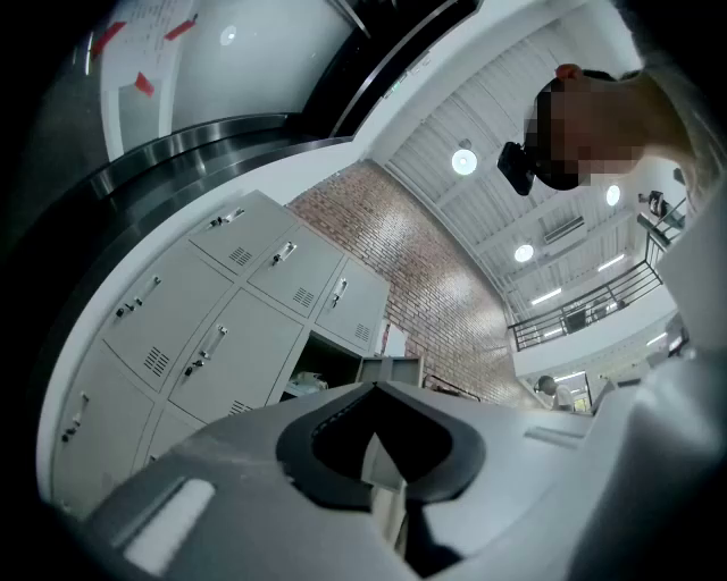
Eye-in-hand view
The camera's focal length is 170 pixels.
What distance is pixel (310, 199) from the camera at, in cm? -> 151.2 centimeters
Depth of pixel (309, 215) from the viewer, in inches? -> 55.5 inches
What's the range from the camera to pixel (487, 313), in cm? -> 309.6 centimeters
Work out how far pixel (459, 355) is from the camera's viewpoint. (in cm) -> 183.8 centimeters
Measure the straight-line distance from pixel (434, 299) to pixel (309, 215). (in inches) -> 65.2 inches
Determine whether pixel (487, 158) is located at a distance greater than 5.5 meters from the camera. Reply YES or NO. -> NO
